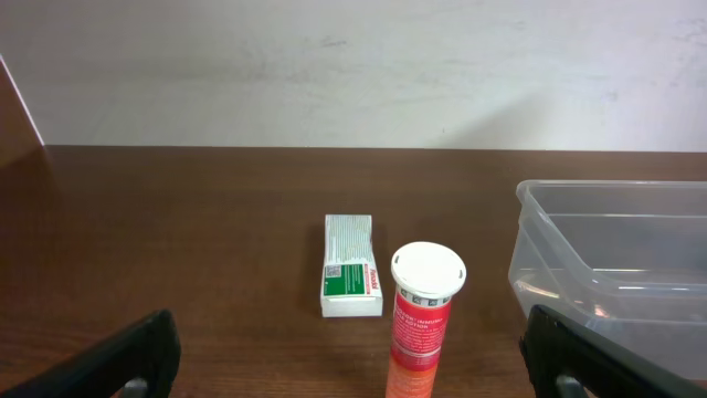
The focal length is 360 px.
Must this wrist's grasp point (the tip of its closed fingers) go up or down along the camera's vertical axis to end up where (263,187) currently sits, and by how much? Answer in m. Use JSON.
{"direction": "up", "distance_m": 0.051}

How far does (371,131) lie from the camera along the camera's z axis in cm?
61.0

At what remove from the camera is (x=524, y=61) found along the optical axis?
0.552 meters

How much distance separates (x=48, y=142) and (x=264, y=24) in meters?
0.444

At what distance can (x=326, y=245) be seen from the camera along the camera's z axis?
347 millimetres

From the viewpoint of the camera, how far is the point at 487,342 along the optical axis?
0.949 ft

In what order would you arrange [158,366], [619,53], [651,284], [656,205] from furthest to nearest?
[619,53], [656,205], [651,284], [158,366]

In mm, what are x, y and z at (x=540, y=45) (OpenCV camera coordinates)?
(283, -233, 540)

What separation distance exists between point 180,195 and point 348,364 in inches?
13.30

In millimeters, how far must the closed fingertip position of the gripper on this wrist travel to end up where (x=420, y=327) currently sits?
81

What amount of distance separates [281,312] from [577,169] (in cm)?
50.3

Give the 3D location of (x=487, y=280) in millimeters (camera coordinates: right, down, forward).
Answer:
(131, 79, 350)

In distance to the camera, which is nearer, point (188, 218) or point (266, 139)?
point (188, 218)

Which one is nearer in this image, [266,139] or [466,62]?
[466,62]

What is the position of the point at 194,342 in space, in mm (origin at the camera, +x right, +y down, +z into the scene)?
(-128, 114, 286)

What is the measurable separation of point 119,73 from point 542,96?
2.229 feet

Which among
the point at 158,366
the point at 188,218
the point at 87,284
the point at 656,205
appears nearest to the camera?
the point at 158,366

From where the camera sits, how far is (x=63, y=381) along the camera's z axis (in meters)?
0.060

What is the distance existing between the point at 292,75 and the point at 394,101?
0.554 ft

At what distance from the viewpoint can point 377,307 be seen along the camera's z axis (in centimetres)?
30.2

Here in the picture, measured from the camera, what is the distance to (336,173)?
0.540m

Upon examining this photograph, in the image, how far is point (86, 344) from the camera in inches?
11.12

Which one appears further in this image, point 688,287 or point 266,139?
point 266,139

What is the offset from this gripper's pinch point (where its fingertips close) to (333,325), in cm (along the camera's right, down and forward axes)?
(-1.7, 7.2, 20.6)

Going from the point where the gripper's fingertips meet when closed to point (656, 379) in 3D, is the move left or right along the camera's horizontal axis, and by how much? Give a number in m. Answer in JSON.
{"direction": "right", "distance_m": 0.051}

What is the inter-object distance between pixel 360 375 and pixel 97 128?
0.617m

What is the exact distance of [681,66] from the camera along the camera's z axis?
21.78 inches
